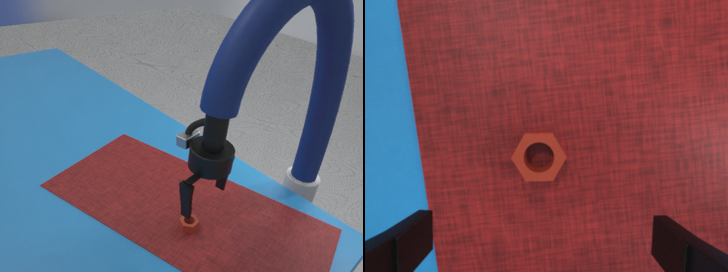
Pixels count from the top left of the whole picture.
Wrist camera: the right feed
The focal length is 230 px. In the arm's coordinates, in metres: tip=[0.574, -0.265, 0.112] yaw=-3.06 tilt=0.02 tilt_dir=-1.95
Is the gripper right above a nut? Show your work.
Nut: pixel (533, 171)
Going straight down, the gripper lands at: (543, 183)
Offset right in the image ≈ -0.009 m
Offset up in the image ≈ 0.015 m
Image right, in the arm's axes = (cos(yaw), sin(yaw)) = (cos(-3.06), sin(-3.06)) = (-0.997, -0.082)
Image up, in the arm's axes = (-sin(yaw), cos(yaw)) = (0.082, -0.997)
Move = offset right × image right + offset up × image up = -0.009 × (-0.997, -0.082) + 0.015 × (0.082, -0.997) = (0.010, -0.014) m
Target = tip + move = (0.574, -0.265) + (0.010, -0.014) = (0.584, -0.279) m
Distance to move = √(0.010² + (-0.014)²) = 0.017 m
Lined up (within 0.02 m)? 0.017 < 0.02, so yes
